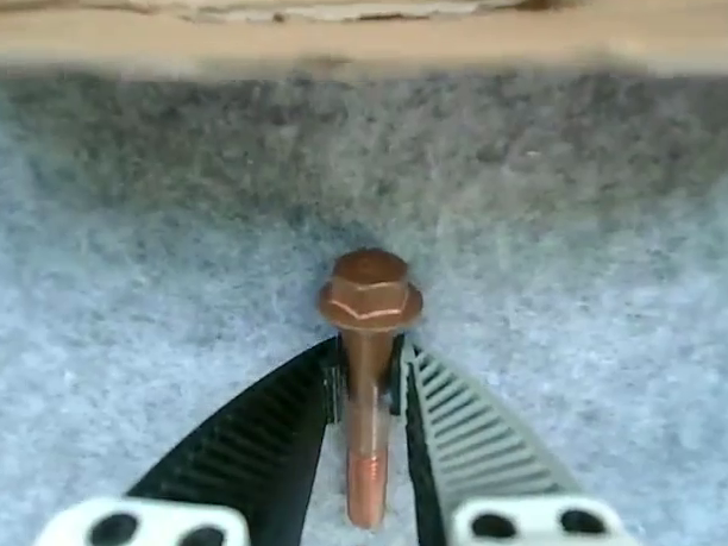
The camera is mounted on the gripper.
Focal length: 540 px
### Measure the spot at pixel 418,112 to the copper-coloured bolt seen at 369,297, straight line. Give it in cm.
3.4 cm.

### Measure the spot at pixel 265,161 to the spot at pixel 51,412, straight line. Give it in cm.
8.2 cm.

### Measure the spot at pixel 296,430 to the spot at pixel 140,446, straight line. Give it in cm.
5.6 cm.

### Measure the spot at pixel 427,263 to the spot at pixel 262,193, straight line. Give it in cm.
3.5 cm.

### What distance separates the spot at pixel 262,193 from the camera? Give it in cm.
10.2 cm.

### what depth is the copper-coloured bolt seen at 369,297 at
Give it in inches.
3.9 in.

